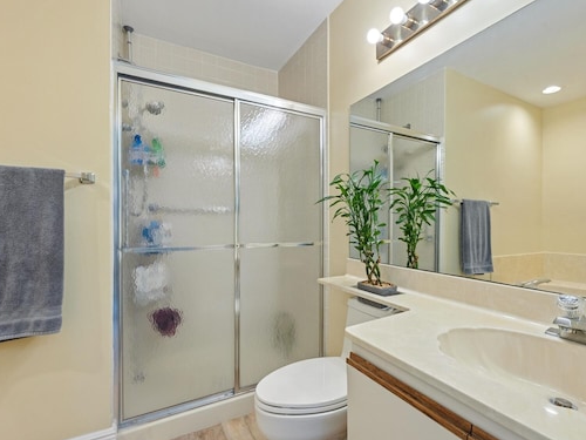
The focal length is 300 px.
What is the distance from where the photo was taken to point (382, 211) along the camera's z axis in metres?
1.54

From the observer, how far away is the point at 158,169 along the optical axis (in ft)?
5.65

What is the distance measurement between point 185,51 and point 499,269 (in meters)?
2.64

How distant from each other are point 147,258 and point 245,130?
92 cm

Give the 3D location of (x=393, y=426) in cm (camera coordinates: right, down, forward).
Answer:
(25, 50, 71)

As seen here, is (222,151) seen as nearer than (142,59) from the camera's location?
Yes

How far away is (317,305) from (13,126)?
1.79 meters

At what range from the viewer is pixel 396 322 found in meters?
0.94

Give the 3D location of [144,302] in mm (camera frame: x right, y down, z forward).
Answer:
(-762, 431, 1689)

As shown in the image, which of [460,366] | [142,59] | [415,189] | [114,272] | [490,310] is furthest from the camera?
[142,59]

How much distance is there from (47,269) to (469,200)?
174 cm

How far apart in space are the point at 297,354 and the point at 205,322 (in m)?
0.68

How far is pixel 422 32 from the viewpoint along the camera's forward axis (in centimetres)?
130

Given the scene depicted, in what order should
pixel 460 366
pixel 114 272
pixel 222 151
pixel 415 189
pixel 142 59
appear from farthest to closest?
pixel 142 59 → pixel 222 151 → pixel 114 272 → pixel 415 189 → pixel 460 366

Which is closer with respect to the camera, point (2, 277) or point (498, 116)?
point (498, 116)

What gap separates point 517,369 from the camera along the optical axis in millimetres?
783

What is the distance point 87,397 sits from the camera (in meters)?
1.48

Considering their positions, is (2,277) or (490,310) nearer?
(490,310)

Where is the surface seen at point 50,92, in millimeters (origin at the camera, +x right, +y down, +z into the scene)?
(-1015, -543, 1422)

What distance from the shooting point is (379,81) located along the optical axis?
5.12 ft

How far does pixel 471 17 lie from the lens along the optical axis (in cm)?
109

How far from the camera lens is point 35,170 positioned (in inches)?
53.5

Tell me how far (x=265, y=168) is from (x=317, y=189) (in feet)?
1.25
